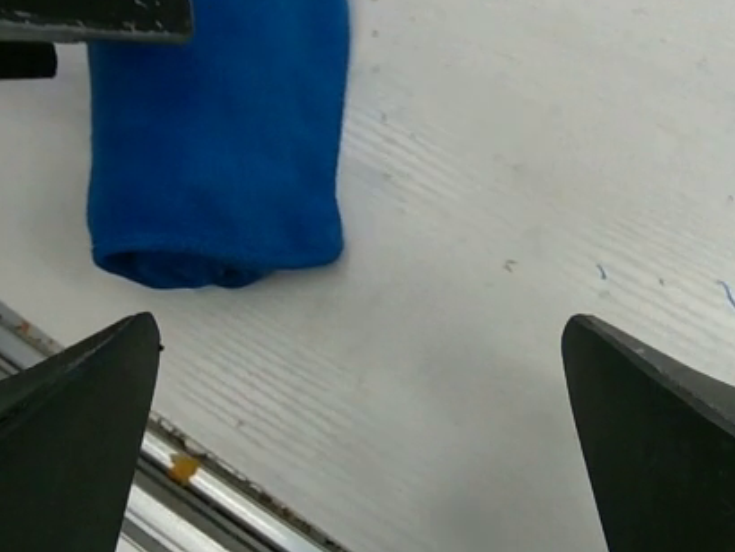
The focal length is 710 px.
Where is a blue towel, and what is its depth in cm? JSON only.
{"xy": [217, 126], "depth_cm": 22.9}
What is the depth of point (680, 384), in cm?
10.5
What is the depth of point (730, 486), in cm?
8.3
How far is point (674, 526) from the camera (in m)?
0.098
